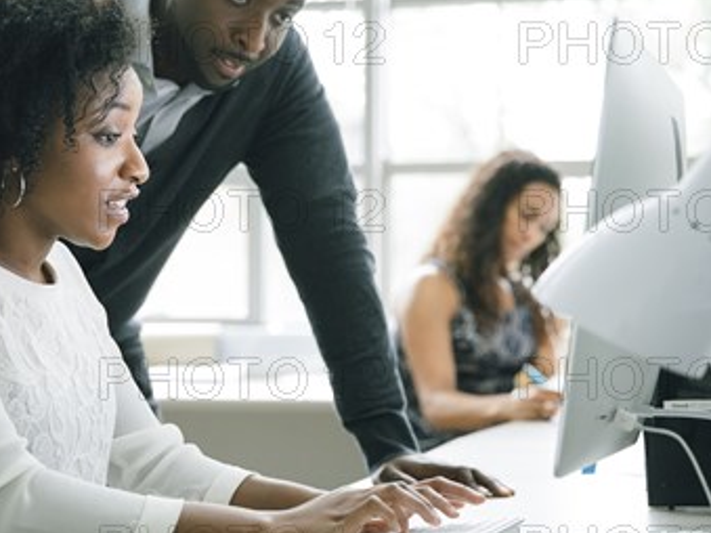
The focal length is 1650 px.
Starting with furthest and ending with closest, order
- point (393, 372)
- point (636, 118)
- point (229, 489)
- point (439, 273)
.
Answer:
point (439, 273), point (393, 372), point (229, 489), point (636, 118)

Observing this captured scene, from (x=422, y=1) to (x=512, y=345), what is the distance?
231cm

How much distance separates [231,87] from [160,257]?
1.06 feet

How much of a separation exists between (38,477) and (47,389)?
0.18m

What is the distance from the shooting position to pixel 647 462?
70.9 inches

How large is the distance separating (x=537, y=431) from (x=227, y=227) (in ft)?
10.5

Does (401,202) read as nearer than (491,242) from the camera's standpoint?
No

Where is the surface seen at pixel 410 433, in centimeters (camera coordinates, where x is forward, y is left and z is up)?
(224, -7, -23)

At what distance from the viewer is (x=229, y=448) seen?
4.51 meters

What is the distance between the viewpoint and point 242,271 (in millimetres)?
5998

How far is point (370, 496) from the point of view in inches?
56.0

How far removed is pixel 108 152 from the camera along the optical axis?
1.62m

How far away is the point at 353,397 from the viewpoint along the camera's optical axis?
7.28 ft

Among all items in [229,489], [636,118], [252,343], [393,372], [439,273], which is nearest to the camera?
[636,118]

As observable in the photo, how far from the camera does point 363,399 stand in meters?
2.21

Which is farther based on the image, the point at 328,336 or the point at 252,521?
the point at 328,336

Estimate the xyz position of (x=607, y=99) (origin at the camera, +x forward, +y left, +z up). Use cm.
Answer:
(132, -20, 13)

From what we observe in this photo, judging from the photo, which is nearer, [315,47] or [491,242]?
[491,242]

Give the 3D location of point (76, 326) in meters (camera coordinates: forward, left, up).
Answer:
(1.65, 0.28, -0.06)

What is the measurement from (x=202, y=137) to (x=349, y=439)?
2149 millimetres

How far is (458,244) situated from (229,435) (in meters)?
0.97

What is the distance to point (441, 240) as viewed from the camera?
396 centimetres

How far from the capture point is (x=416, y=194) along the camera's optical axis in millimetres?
5967
